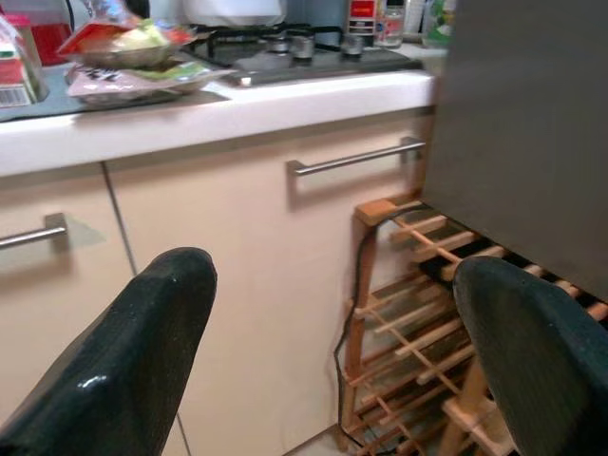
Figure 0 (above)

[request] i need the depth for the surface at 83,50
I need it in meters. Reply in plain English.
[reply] Estimated at 0.33 metres.
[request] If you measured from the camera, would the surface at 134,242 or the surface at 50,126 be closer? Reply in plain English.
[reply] the surface at 50,126
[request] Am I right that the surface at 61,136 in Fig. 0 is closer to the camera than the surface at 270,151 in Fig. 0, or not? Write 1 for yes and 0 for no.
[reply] 1
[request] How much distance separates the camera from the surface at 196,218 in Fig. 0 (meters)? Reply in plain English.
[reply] I'd say 0.44 metres.
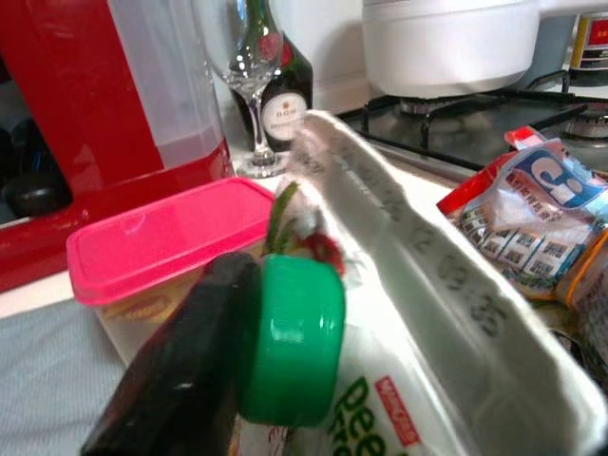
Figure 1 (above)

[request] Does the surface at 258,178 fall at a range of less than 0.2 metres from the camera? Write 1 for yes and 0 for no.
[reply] 0
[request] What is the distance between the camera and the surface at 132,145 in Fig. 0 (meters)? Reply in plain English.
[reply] Around 0.35 metres.
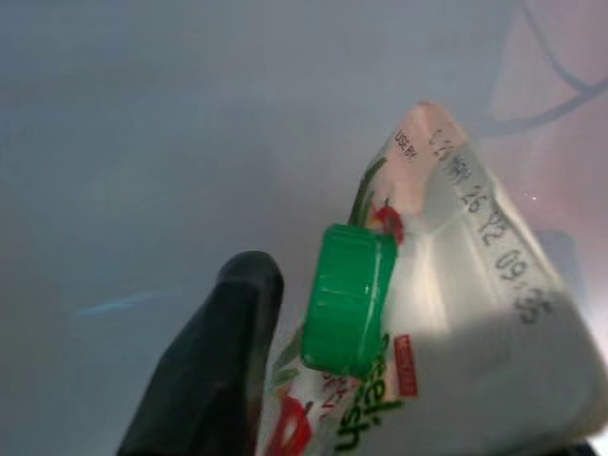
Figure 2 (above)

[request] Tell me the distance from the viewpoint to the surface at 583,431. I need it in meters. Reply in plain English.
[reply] Roughly 0.06 metres from the viewpoint.
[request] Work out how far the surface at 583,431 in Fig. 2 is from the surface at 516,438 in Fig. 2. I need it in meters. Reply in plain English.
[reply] Around 0.01 metres.
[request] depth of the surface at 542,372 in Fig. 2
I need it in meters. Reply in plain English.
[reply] 0.07 metres.
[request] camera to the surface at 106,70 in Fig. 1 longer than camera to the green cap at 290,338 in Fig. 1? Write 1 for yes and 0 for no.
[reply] 1
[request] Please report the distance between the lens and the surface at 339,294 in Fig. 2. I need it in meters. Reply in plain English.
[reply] It's about 0.07 metres away.
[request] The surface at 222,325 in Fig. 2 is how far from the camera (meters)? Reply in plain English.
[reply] I'd estimate 0.07 metres.
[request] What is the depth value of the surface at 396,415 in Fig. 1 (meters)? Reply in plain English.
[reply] 0.06 metres or so.
